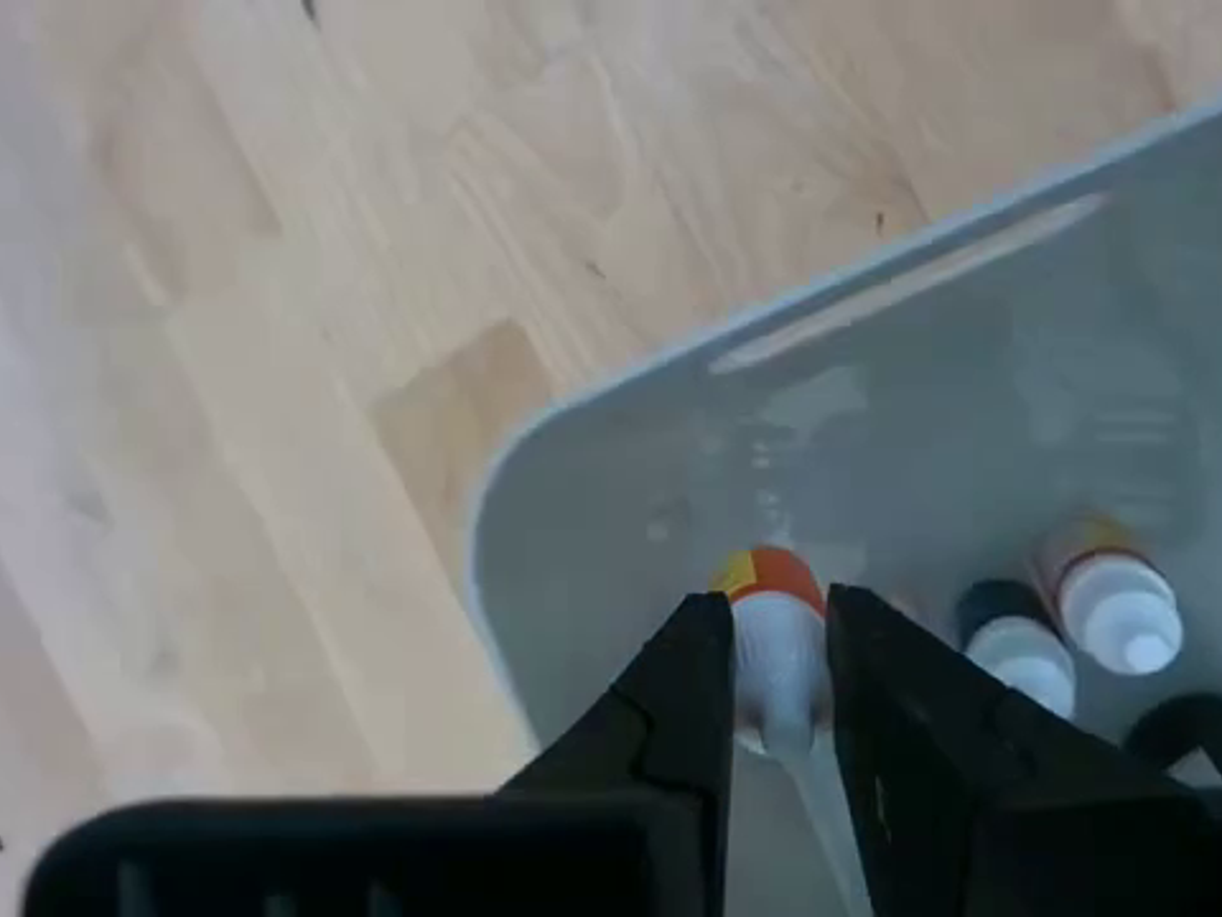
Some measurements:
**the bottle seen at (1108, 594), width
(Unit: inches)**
Approximately 0.7 inches

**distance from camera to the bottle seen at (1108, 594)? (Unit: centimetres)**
Approximately 13.4 centimetres

